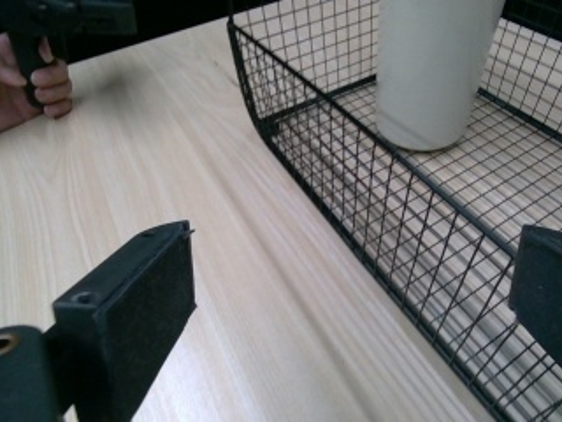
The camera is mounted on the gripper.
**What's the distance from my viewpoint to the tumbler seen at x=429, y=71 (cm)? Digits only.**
24.9

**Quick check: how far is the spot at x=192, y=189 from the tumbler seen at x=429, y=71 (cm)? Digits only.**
20.0

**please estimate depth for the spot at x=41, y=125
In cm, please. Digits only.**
41.1

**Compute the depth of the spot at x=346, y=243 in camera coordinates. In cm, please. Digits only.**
25.5

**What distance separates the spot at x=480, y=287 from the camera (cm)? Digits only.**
22.0

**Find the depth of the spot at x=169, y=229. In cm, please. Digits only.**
9.0

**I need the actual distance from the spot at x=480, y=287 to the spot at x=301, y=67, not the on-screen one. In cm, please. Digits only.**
29.6

